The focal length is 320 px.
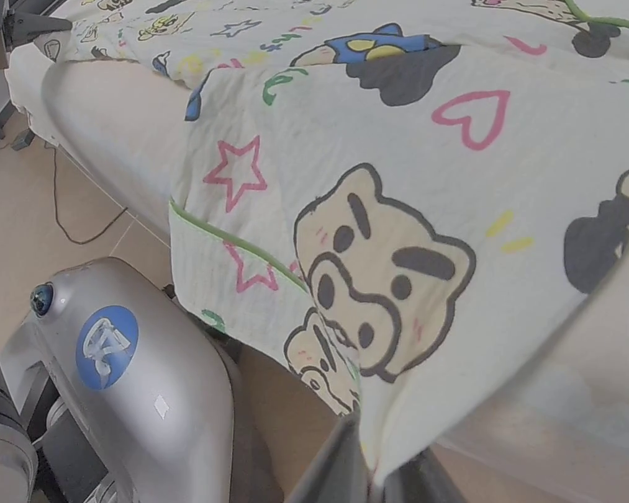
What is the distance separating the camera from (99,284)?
37.4cm

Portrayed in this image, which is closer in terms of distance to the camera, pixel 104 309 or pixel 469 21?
pixel 469 21

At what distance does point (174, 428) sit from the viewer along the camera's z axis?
0.270m

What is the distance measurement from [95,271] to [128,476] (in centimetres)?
25.3

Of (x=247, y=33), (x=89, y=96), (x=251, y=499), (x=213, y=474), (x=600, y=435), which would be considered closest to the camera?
(x=600, y=435)

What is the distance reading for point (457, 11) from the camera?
3.77 inches

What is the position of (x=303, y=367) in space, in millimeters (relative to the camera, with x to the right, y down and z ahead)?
(-5, 44, 119)

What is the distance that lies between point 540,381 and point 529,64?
9.5 centimetres

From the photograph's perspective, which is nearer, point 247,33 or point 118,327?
point 247,33

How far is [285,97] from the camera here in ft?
0.367

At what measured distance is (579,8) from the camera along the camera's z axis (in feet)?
0.254

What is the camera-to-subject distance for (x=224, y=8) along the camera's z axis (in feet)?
0.596

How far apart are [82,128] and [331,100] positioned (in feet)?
0.776

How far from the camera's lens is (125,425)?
27.9 cm

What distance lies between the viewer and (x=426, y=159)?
3.49 inches

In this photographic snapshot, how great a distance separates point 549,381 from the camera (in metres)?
0.066

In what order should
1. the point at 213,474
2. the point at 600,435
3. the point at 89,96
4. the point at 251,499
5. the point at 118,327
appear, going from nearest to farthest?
1. the point at 600,435
2. the point at 89,96
3. the point at 213,474
4. the point at 251,499
5. the point at 118,327

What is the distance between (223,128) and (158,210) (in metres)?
0.100

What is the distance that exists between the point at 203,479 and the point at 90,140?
0.293m

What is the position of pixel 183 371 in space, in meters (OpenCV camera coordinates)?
(-0.130, 0.115, 0.298)

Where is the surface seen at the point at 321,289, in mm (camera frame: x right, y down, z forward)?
(2, 11, 94)

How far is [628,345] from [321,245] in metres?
0.090

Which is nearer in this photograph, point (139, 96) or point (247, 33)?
point (247, 33)
